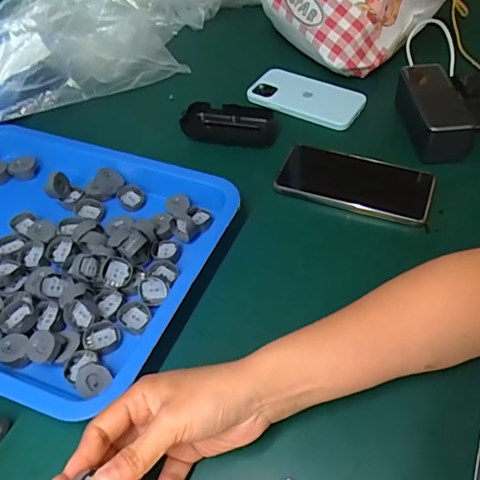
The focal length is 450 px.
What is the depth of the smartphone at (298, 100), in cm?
59.5
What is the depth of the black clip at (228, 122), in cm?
55.8
